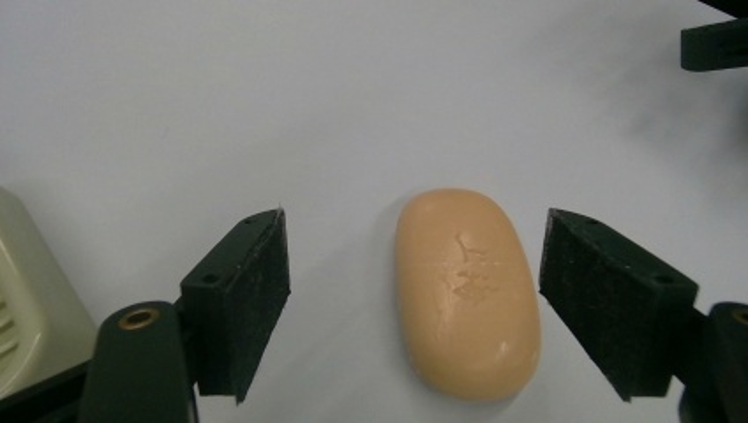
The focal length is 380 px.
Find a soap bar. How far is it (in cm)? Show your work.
Pixel: (466, 291)
Endpoints: (458, 189), (476, 398)
Size in the image = sqrt((476 - 458)**2 + (398 - 189)**2) = 210 px
Actual size ~ 8.8 cm
Depth = focal length * actual size / size in the image = 380 * 8.8 / 210 = 15.9 cm
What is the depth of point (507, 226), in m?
0.171
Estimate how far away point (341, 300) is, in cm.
17.0
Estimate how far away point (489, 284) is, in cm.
15.2
